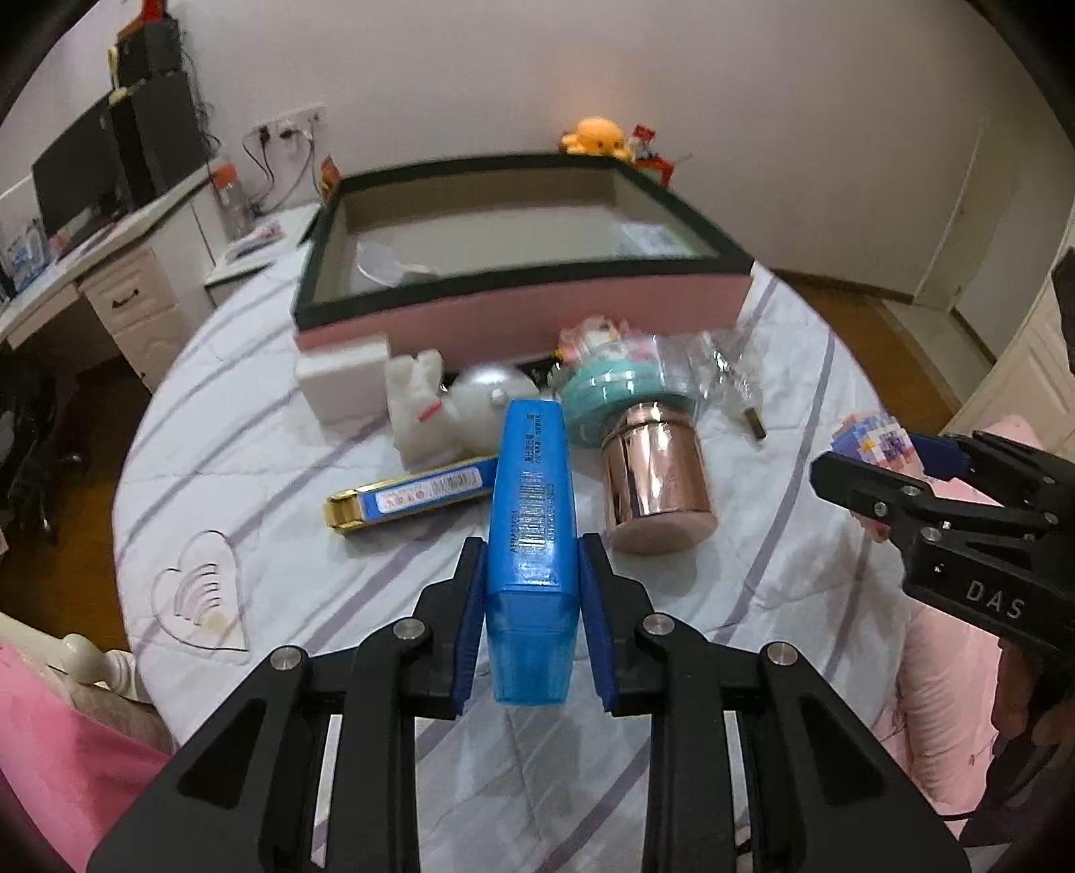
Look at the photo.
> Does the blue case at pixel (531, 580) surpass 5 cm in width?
no
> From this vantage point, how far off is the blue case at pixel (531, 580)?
roughly 99 mm
